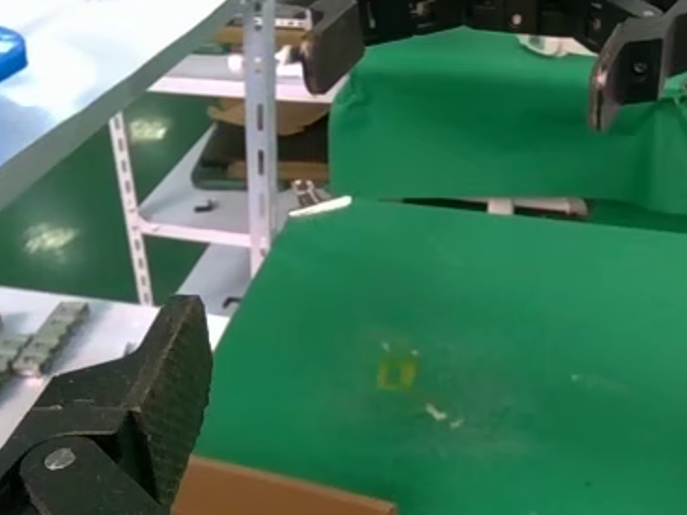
(1) Of the point at [10, 368] and the point at [428, 28], which lies nearer to the camera?
Solution: point at [428, 28]
(2) how far away is the point at [495, 450] from the point at [428, 28]
(Unit: cm)
Solution: 38.7
(3) Tell me how far into the scene the point at [417, 374] sits, measured from the camera. (Unit: cm)
Solution: 70.1
(4) Measure how far the point at [652, 430] and the point at [521, 310] are from each other. (Unit: cm)
Solution: 17.8
(5) i need the depth for the point at [521, 310]
(Unit: cm)
Solution: 77.2
(6) Tell me which of the point at [495, 450] and the point at [323, 217] sits nearer to the lens.
Solution: point at [495, 450]
(7) what is distance of the point at [652, 430] to the camera
(Unit: cm)
Solution: 63.9
